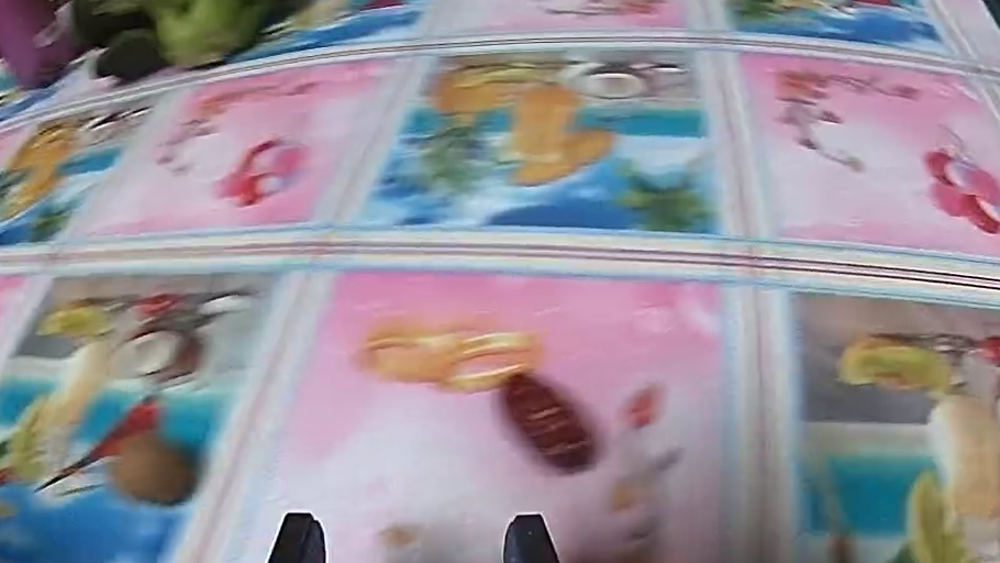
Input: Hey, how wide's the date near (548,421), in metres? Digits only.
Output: 0.018
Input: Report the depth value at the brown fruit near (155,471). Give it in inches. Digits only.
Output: 7.6
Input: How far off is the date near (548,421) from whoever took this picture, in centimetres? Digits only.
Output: 17.3
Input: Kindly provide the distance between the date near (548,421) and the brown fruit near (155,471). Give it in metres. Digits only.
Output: 0.117
